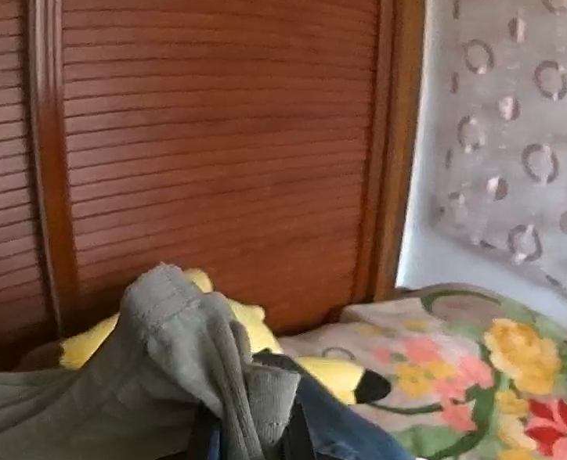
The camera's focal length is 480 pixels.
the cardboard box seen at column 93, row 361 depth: not in frame
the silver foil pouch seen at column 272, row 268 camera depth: not in this picture
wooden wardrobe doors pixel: column 26, row 86
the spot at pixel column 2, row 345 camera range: 648 millimeters
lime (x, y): can't see any lime
